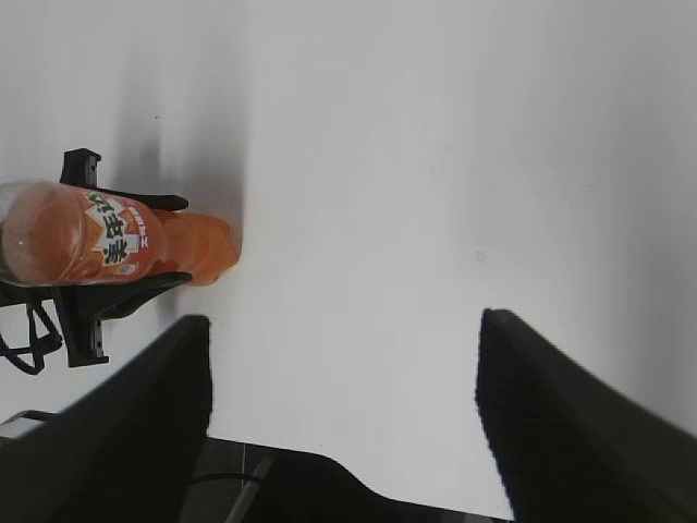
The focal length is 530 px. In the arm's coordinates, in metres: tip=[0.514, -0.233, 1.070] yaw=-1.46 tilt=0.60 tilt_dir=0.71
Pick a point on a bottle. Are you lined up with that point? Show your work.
Bottle: pixel (69, 234)
Where the gripper would land if lowered straight down: (480, 297)
Error right in the image ≈ -0.204 m
Error up in the image ≈ 0.041 m
Image right, in the arm's axes = (cos(yaw), sin(yaw)) = (cos(-1.46), sin(-1.46)) = (0.111, -0.994)
Image up, in the arm's axes = (-sin(yaw), cos(yaw)) = (0.994, 0.111)
Move = error right × image right + error up × image up = -0.204 × (0.111, -0.994) + 0.041 × (0.994, 0.111) = (0.018, 0.207) m
Goal = tip + move = (0.514, -0.233) + (0.018, 0.207) = (0.532, -0.026) m
Length of the move = √(0.018² + 0.207²) = 0.208 m
Lined up (within 0.02 m)? 0.208 ≥ 0.02, so no
